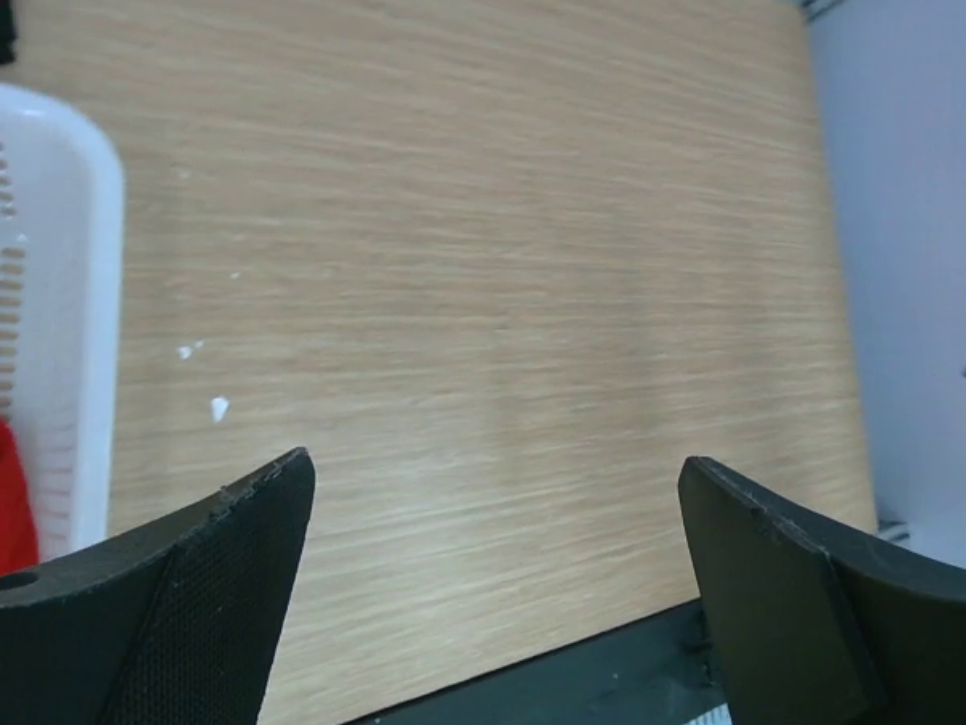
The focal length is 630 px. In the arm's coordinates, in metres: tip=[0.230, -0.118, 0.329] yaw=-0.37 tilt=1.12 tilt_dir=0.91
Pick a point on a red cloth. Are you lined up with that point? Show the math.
Red cloth: pixel (20, 547)
Spot straight below the gripper: (258, 484)
Offset right in the image: about -0.119 m
Offset up in the image: about -0.033 m
Image right, in the arm's axes = (cos(yaw), sin(yaw)) = (cos(-0.37), sin(-0.37)) = (0.932, -0.362)
Image up, in the arm's axes = (-sin(yaw), cos(yaw)) = (0.362, 0.932)
Move = offset right * image right + offset up * image up = -0.119 * (0.932, -0.362) + (-0.033) * (0.362, 0.932) = (-0.123, 0.012) m
Target = tip + move = (0.230, -0.118) + (-0.123, 0.012) = (0.107, -0.106) m
Length of the move = sqrt((-0.123)^2 + 0.012^2) = 0.124 m
Lined up (within 0.02 m)? 0.124 >= 0.02, so no
